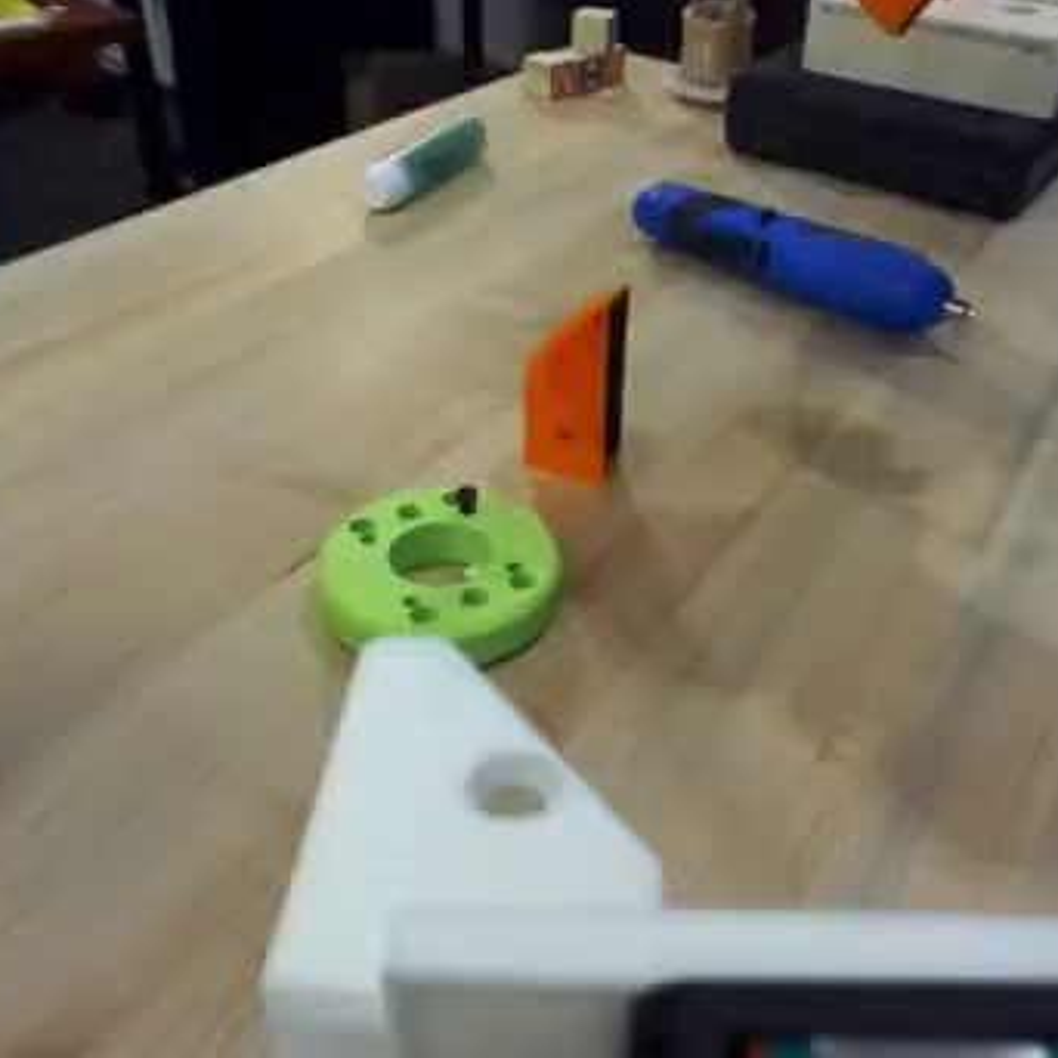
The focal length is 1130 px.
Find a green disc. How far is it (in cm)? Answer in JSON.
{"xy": [437, 561], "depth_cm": 43.5}
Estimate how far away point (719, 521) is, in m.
0.479
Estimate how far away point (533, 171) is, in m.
0.799
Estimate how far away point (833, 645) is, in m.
0.421
